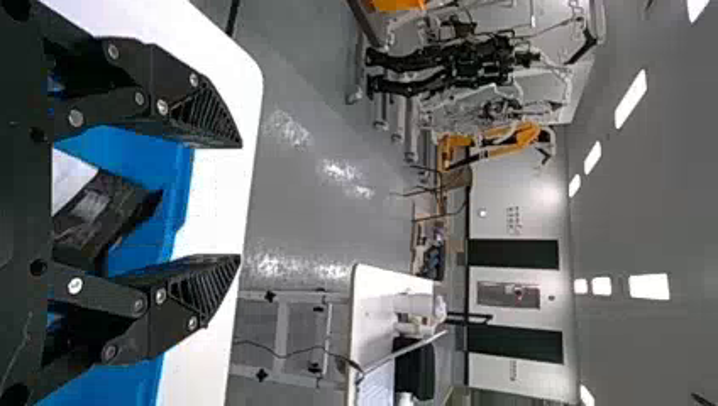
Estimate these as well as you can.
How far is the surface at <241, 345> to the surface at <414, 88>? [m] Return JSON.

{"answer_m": 2.36}

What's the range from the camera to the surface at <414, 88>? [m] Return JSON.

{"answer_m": 3.07}

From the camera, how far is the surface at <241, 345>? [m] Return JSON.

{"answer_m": 1.66}

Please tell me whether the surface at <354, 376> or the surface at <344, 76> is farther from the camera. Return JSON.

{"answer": "surface at <344, 76>"}

